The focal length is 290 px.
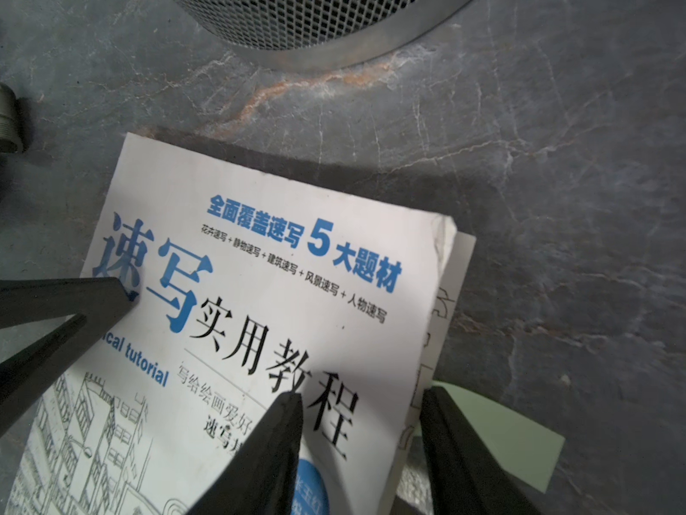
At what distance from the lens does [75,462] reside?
0.158 m

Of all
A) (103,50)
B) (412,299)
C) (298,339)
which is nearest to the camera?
(412,299)

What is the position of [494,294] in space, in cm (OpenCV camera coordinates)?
(5.6, 1.3, 10.4)

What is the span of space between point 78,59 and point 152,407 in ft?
0.786

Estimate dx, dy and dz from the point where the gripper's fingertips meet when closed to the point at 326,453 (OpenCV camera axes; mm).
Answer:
(-12, 11, 0)

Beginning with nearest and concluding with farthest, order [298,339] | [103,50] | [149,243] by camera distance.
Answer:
1. [298,339]
2. [149,243]
3. [103,50]

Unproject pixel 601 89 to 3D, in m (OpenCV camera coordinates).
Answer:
(0.093, -0.056, 0.096)

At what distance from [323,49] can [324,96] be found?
0.018 m

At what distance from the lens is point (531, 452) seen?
0.312 ft

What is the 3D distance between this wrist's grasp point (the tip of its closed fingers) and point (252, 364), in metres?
0.048

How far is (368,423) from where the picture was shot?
3.54 inches

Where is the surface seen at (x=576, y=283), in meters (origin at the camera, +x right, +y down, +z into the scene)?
(0.081, 0.008, 0.094)

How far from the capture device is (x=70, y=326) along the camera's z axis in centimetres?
14.2

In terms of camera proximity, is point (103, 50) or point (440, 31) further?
point (103, 50)

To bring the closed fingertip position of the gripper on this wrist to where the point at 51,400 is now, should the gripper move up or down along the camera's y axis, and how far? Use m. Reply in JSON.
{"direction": "down", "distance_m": 0.025}

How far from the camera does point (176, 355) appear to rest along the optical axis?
0.448ft

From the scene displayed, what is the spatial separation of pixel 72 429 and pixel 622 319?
0.252 meters

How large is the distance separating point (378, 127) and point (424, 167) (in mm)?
28

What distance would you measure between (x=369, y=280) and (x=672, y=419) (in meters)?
0.100

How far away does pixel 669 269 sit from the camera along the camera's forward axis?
0.085 m

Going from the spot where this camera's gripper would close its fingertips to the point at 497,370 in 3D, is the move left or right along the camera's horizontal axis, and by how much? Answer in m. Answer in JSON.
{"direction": "right", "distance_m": 0.049}

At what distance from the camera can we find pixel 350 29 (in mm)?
119

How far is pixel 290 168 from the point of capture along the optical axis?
0.466 feet

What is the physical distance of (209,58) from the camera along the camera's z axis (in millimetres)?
170

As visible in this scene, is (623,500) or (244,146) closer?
(623,500)

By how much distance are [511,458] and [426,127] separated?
0.120 metres
